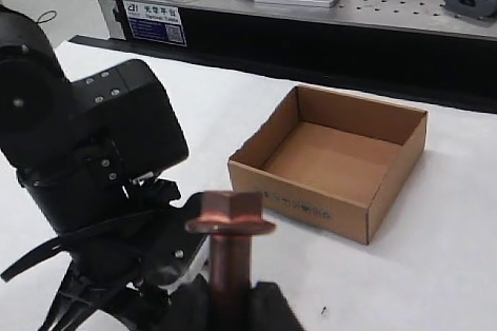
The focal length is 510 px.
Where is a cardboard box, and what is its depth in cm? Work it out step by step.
Pixel: (305, 207)
Edges: (258, 129), (406, 182)
Apparent size = √((406 - 258)² + (182 - 129)²) = 157 px
Physical size ≈ 16.3 cm
Depth = focal length × physical size / apparent size = 510 × 16.3 / 157 = 52.9 cm
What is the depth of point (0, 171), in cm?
66.4
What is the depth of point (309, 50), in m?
0.74
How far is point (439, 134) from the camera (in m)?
0.57
